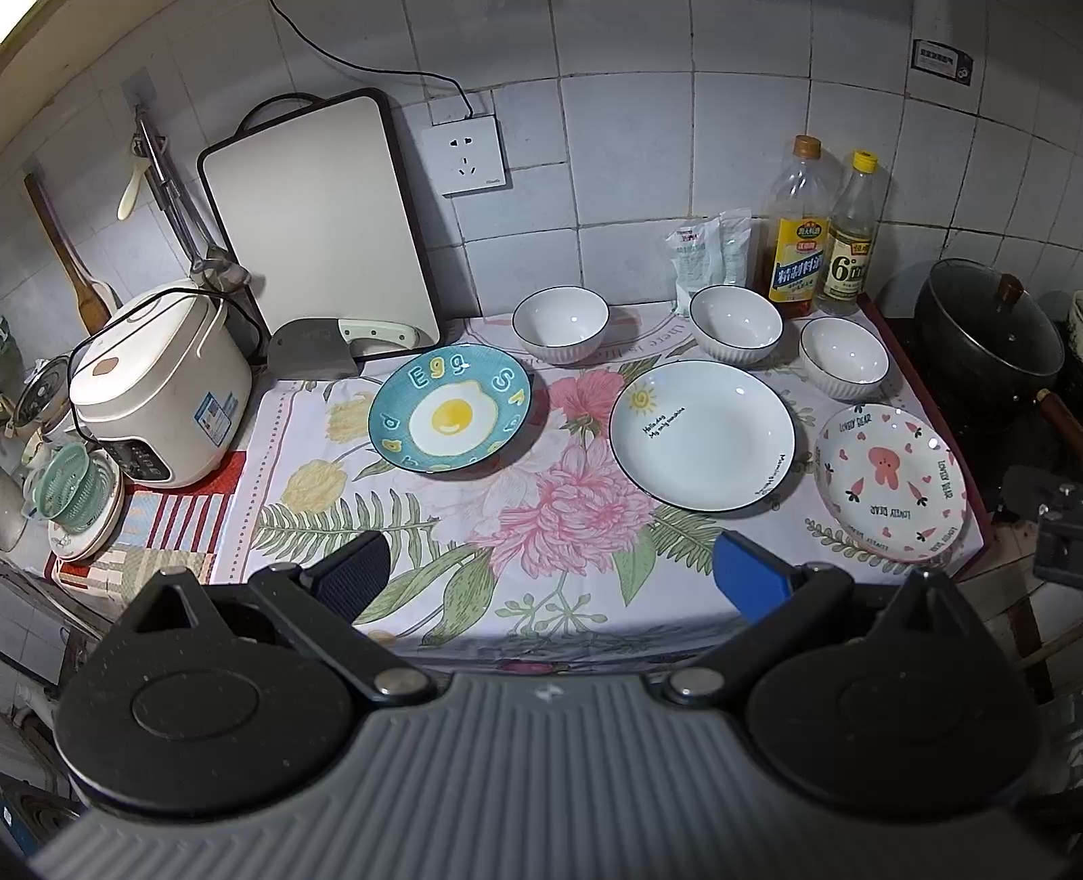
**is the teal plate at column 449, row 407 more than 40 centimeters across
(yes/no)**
no

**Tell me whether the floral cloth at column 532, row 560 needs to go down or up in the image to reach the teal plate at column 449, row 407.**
up

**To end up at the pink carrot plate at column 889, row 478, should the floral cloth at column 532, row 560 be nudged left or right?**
right

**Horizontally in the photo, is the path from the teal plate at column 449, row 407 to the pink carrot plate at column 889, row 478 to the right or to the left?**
right

